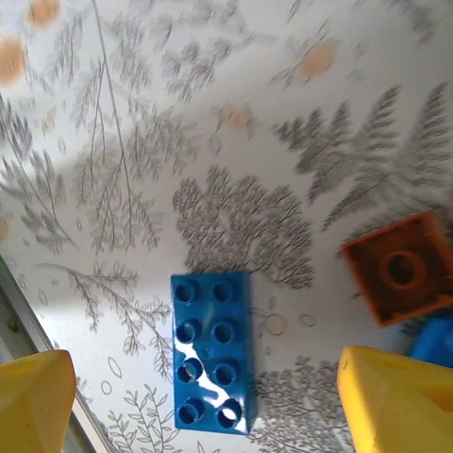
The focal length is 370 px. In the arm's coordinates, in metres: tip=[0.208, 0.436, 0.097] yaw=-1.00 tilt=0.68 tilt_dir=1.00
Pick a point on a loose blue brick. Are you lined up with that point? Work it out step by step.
Loose blue brick: at (212, 349)
Where the gripper would land if lowered straight down: (252, 338)
Error right in the image ≈ -0.016 m
Error up in the image ≈ -0.004 m
Image right, in the arm's axes = (cos(yaw), sin(yaw)) = (cos(-1.00), sin(-1.00)) = (0.540, -0.841)
Image up, in the arm's axes = (-sin(yaw), cos(yaw)) = (0.841, 0.540)
Move = error right · image right + error up · image up = -0.016 · (0.540, -0.841) + (-0.004) · (0.841, 0.540) = (-0.012, 0.011) m
Goal = tip + move = (0.208, 0.436) + (-0.012, 0.011) = (0.196, 0.447) m
Distance to move = √((-0.012)² + 0.011²) = 0.016 m
Lined up (within 0.02 m)? 0.016 < 0.02, so yes
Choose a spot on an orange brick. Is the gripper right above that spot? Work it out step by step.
Orange brick: at (405, 269)
Where the gripper would land if lowered straight down: (252, 338)
Error right in the image ≈ 0.057 m
Error up in the image ≈ 0.025 m
Image right, in the arm's axes = (cos(yaw), sin(yaw)) = (cos(-1.00), sin(-1.00)) = (0.540, -0.841)
Image up, in the arm's axes = (-sin(yaw), cos(yaw)) = (0.841, 0.540)
Move = error right · image right + error up · image up = 0.057 · (0.540, -0.841) + 0.025 · (0.841, 0.540) = (0.052, -0.034) m
Goal = tip + move = (0.208, 0.436) + (0.052, -0.034) = (0.260, 0.402) m
Distance to move = √(0.052² + (-0.034)²) = 0.062 m
Lined up (within 0.02 m)? 0.062 ≥ 0.02, so no
